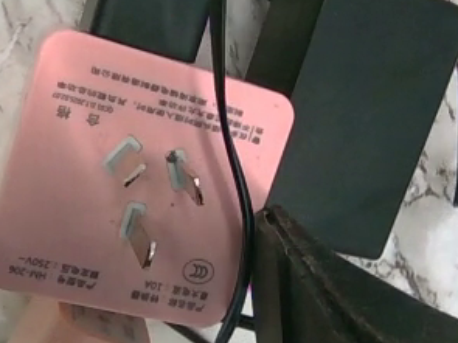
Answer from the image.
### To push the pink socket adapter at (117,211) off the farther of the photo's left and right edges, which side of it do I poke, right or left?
left

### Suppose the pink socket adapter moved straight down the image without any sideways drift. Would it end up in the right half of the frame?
no

